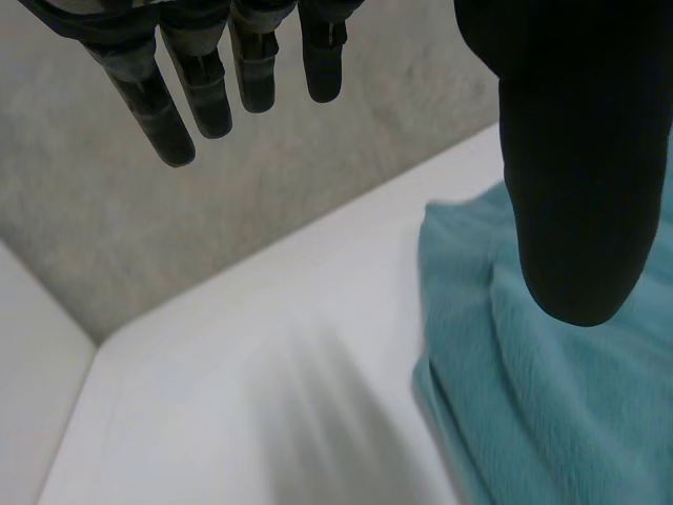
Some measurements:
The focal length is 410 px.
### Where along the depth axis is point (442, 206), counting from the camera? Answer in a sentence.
It's 54.3 cm away.

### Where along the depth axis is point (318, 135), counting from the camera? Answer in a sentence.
It's 66.9 cm away.

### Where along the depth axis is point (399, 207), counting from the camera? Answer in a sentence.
It's 62.3 cm away.

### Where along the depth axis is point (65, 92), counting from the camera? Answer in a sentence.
It's 54.5 cm away.

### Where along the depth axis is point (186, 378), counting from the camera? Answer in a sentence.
It's 48.4 cm away.

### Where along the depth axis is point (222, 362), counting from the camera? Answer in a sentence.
It's 48.3 cm away.

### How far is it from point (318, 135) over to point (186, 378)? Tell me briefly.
41.4 cm or so.

